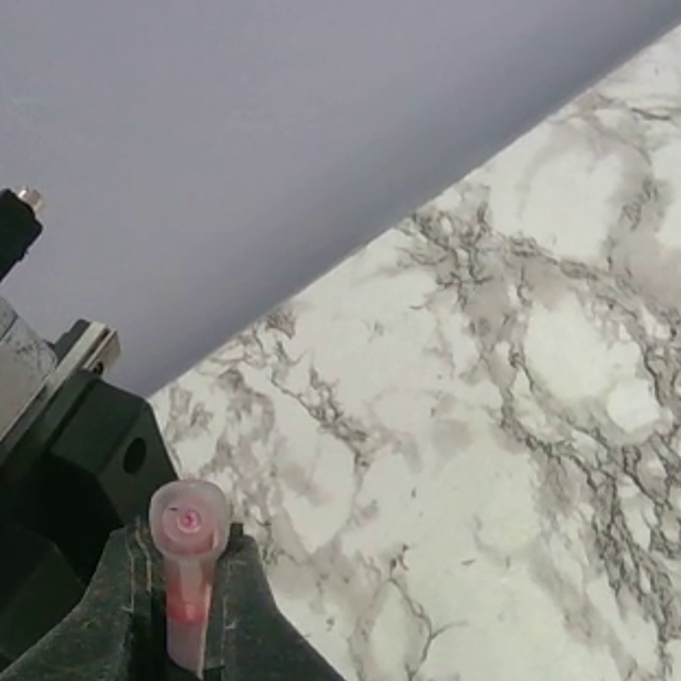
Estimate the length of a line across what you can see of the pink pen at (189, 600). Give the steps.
True span ≈ 3.2 cm
Edges: (189, 480), (189, 671)
Span in pixels = 671 - 480 = 191 px
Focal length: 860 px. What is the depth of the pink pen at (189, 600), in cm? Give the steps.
Depth = focal length × true span / span in pixels = 860 × 3.2 / 191 = 14.4 cm
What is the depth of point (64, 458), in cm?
17.6
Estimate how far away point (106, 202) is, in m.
0.602
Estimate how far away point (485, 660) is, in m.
0.362
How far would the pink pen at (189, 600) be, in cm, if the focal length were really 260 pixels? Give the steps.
Depth = focal length × true span / span in pixels = 260 × 3.2 / 191 = 4.4 cm
